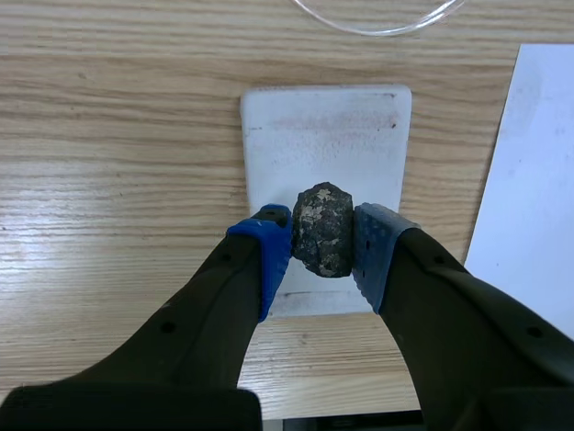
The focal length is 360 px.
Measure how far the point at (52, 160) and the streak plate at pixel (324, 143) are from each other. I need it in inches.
~4.2 inches
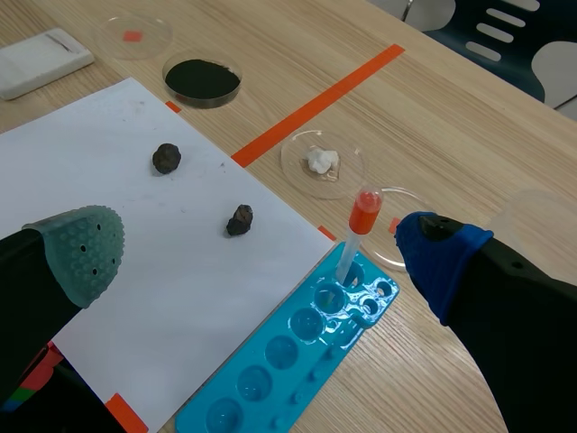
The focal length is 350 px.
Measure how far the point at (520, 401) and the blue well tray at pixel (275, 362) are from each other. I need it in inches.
~7.7 inches
